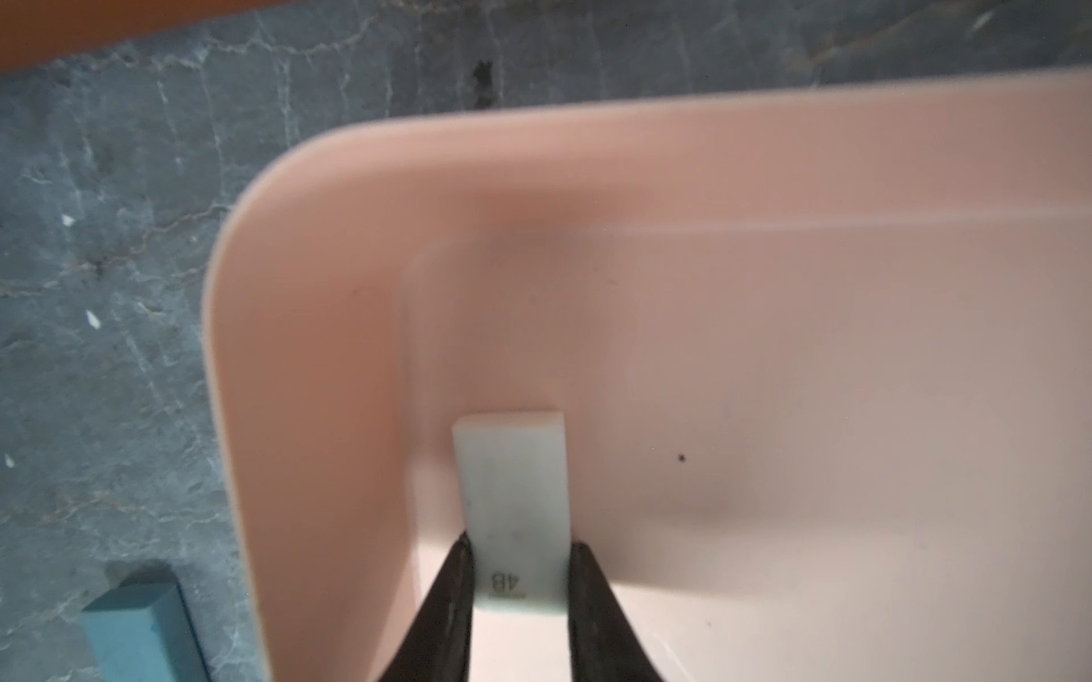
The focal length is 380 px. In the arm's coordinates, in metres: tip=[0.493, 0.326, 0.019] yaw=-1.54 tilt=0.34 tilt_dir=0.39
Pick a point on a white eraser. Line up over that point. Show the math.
White eraser: at (512, 502)
Spot straight below the gripper: (529, 560)
Offset right in the picture ≈ -0.002 m
Offset up in the picture ≈ 0.019 m
Picture right, in the arm's axes = (cos(yaw), sin(yaw)) = (cos(-1.54), sin(-1.54)) = (0.031, -1.000)
Picture up, in the arm's axes = (-sin(yaw), cos(yaw)) = (1.000, 0.031)
Move = offset right × picture right + offset up × picture up = -0.002 × (0.031, -1.000) + 0.019 × (1.000, 0.031) = (0.019, 0.003) m
Goal = tip + move = (0.493, 0.326) + (0.019, 0.003) = (0.512, 0.329) m
Distance to move = √(0.019² + 0.003²) = 0.019 m
Lined up to begin with (within 0.02 m)? 0.019 < 0.02, so yes
